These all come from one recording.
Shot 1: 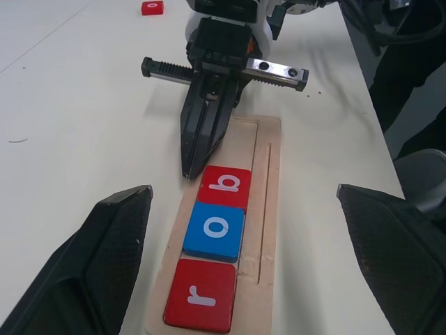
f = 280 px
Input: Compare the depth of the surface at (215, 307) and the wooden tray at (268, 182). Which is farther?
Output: The wooden tray at (268, 182) is the more distant one.
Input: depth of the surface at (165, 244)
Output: Approximately 17.2 centimetres.
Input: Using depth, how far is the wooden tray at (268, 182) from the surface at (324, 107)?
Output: 11.4 centimetres
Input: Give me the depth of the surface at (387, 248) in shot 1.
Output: 7.4 centimetres from the camera.
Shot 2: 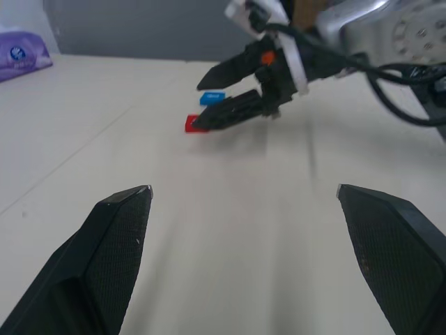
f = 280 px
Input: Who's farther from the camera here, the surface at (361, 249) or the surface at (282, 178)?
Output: It would be the surface at (282, 178).
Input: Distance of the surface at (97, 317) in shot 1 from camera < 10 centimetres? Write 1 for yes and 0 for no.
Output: 1
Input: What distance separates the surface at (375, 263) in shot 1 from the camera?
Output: The camera is 7.9 centimetres from the surface at (375, 263) in shot 1.
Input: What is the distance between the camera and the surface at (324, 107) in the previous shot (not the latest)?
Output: Roughly 25.3 centimetres from the viewpoint.
